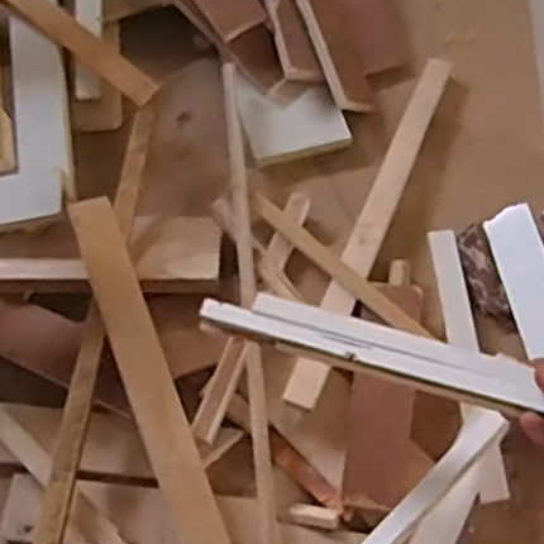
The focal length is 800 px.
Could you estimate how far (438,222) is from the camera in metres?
0.771

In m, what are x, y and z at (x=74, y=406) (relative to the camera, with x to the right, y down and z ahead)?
(-0.160, 0.109, 0.663)

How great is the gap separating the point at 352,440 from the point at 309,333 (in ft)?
0.450

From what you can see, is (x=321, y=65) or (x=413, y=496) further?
(x=321, y=65)

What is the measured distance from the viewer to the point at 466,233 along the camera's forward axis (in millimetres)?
762

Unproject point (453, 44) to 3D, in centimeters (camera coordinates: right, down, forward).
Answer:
(20.7, -25.9, 89.6)

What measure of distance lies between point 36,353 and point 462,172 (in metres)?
0.445

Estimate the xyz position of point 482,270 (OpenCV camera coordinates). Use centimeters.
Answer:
(19.9, -0.2, 74.5)

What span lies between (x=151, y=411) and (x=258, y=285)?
147mm

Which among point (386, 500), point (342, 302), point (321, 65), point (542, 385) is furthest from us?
point (321, 65)

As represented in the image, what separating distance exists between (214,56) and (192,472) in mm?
451

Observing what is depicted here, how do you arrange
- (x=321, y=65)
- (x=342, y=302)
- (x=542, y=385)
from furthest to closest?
(x=321, y=65) → (x=342, y=302) → (x=542, y=385)

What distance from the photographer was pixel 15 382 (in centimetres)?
71.3

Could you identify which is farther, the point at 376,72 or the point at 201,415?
the point at 376,72

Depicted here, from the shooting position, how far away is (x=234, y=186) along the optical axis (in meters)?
0.765

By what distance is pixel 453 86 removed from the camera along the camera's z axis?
0.854 meters

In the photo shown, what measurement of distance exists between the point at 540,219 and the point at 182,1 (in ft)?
1.398

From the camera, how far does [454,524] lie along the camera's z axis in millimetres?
638

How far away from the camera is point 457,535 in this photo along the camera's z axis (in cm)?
64.2

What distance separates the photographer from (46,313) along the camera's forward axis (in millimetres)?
739

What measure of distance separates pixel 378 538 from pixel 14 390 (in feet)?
1.114

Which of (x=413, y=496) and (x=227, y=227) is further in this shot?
(x=227, y=227)

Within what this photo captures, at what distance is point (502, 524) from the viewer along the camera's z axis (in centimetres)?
65.9
